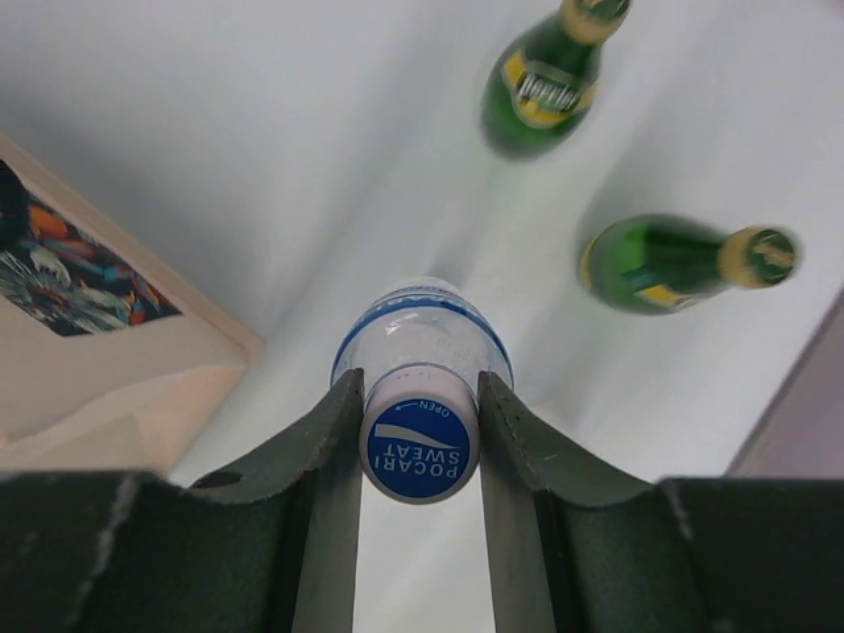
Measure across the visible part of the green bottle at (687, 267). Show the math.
True size ≈ 5.0 cm
Edge pixels: (687, 219), (687, 306)
Apparent size = 306 - 219 = 87 px
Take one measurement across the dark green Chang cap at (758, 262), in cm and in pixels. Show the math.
True size ≈ 2.7 cm
Edge pixels: (758, 227), (758, 288)
Apparent size = 288 - 227 = 61 px
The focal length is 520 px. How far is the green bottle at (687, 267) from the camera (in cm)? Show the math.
Depth = focal length · true size / apparent size = 520 · 5.0 / 87 = 29.9 cm
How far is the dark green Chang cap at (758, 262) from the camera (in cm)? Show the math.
Depth = focal length · true size / apparent size = 520 · 2.7 / 61 = 23.0 cm
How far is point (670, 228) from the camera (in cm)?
29.6
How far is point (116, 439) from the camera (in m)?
0.319
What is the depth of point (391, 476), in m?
0.123
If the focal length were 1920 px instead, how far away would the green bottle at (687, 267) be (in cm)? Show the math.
Depth = focal length · true size / apparent size = 1920 · 5.0 / 87 = 110.3 cm
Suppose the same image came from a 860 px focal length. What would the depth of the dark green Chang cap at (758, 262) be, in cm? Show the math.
Depth = focal length · true size / apparent size = 860 · 2.7 / 61 = 38.1 cm
